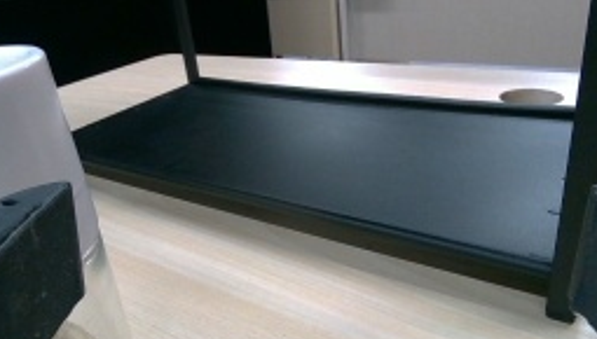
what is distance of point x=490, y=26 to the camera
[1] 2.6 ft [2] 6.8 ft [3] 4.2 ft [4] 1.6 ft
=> [3]
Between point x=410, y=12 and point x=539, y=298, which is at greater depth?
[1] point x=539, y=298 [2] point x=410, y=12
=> [2]
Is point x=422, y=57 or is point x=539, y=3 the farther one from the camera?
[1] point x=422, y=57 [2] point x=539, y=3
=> [1]
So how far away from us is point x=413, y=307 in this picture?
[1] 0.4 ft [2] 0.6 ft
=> [2]
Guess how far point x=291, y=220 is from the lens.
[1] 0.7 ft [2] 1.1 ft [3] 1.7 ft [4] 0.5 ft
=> [1]
